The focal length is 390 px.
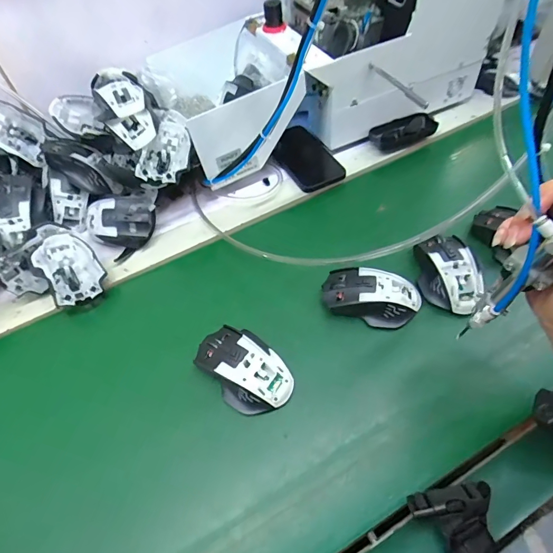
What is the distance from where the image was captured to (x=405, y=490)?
14.86 inches

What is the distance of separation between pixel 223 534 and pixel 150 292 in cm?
30.2

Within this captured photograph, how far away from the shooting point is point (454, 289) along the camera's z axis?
1.540 ft

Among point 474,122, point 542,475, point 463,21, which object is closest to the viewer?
point 542,475

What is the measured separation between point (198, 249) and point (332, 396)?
0.272m

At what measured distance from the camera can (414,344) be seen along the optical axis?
1.500 ft

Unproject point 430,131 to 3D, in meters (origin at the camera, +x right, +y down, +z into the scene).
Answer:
(0.262, -0.246, 0.659)

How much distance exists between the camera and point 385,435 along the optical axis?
1.324 feet

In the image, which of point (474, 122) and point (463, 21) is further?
point (463, 21)

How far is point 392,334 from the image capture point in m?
0.465

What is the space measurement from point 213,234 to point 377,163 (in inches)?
11.91

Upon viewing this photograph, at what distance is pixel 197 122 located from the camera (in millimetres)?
506

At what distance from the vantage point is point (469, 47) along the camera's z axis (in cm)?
102.5

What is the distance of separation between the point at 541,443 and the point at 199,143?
0.523 metres

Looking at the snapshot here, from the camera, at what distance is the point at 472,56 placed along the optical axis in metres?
1.066

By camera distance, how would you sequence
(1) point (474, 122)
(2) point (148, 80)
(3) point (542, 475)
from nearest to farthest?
(3) point (542, 475), (2) point (148, 80), (1) point (474, 122)

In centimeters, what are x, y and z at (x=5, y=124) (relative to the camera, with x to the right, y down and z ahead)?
(-40.3, -22.7, 57.7)

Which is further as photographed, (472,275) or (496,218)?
(496,218)

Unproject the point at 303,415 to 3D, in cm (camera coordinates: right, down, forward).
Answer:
(2.9, 14.9, 41.6)

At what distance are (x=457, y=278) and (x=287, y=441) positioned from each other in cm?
27.8

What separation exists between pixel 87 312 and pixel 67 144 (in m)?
0.250

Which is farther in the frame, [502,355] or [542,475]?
[502,355]

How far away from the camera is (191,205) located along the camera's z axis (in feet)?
2.020
